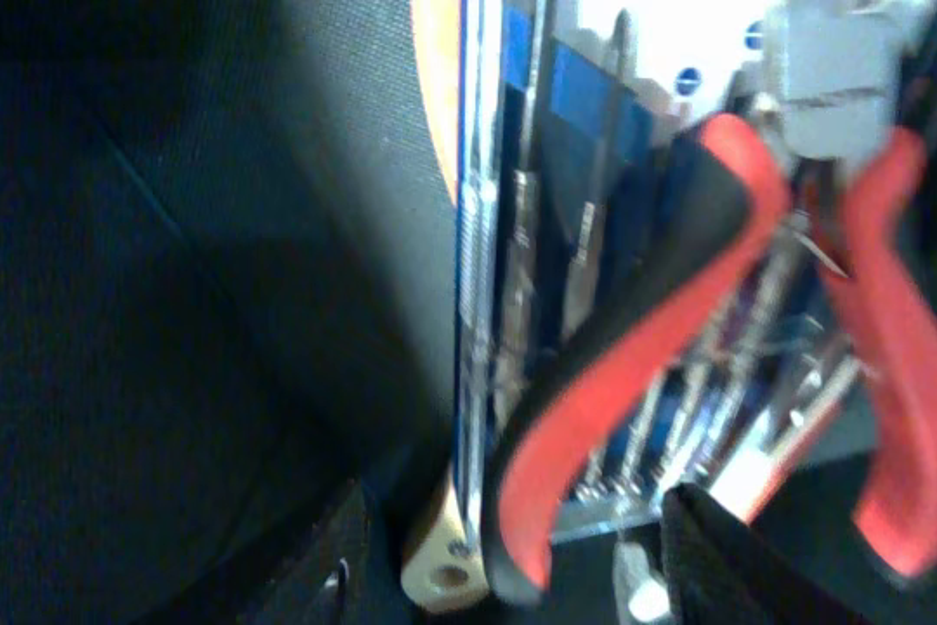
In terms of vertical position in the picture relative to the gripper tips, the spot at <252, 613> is further down.
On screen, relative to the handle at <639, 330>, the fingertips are lower.
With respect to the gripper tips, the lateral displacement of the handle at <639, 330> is 0.6 inches right.
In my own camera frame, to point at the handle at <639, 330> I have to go up.
